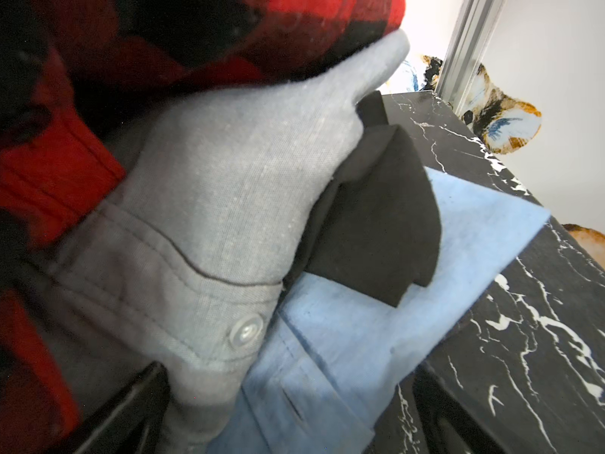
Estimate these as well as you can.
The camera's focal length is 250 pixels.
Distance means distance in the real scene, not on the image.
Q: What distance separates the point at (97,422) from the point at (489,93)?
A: 484 millimeters
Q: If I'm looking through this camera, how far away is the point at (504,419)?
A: 145 millimeters
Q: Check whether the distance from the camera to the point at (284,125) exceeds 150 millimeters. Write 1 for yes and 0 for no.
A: 0
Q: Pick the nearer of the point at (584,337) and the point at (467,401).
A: The point at (467,401)
